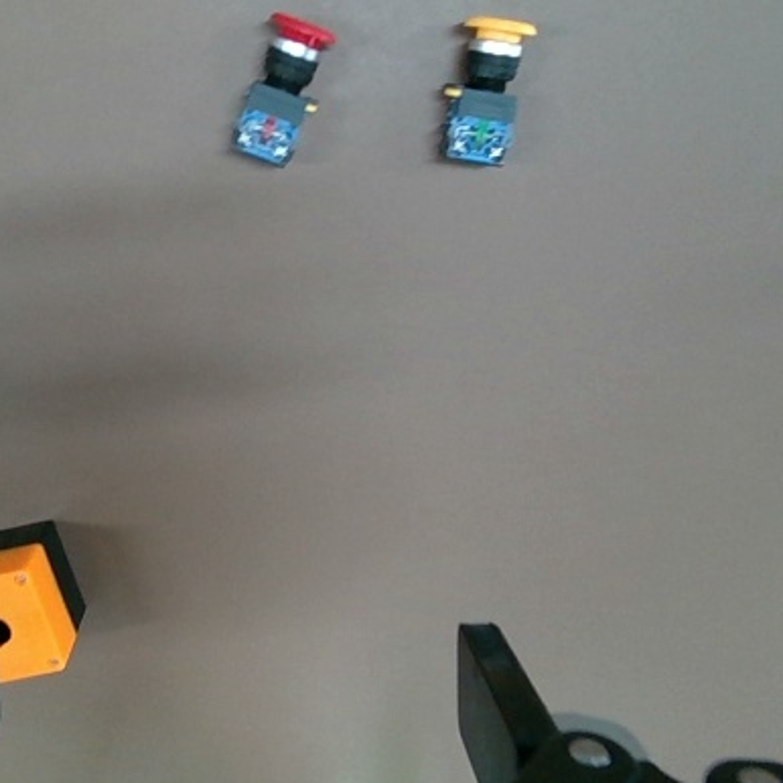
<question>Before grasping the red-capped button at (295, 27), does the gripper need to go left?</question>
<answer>No.</answer>
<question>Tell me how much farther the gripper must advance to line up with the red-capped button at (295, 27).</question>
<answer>279 mm or so.</answer>
